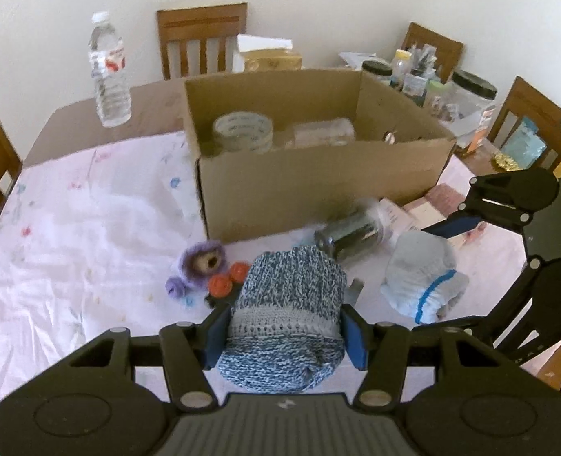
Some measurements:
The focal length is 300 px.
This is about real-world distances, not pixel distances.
**Question:** Any idea how far pixel (339, 89) is from pixel (141, 399)? Reply in plain English.
**Answer:** roughly 48.8 cm

**Question:** Out of pixel (244, 12) and pixel (411, 207), which one is the farther away? Reply in plain English.
**Answer:** Pixel (244, 12), I'd say.

**Question:** Is it more than 10 cm from the camera to pixel (249, 258)?
**Answer:** yep

**Question:** Which object, pixel (521, 294) or pixel (337, 14), has more distance to the camera? Reply in plain English.
**Answer:** Looks like pixel (337, 14).

